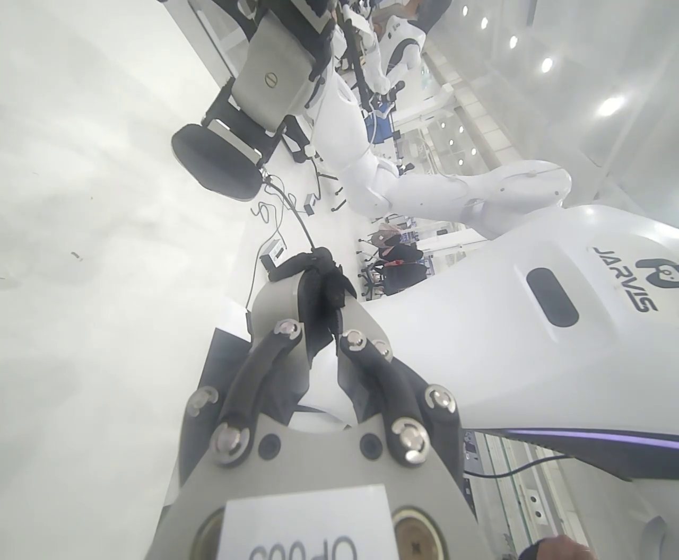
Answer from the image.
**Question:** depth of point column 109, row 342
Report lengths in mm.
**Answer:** 281

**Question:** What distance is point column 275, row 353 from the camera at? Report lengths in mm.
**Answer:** 78

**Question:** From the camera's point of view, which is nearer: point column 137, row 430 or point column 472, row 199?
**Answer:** point column 137, row 430

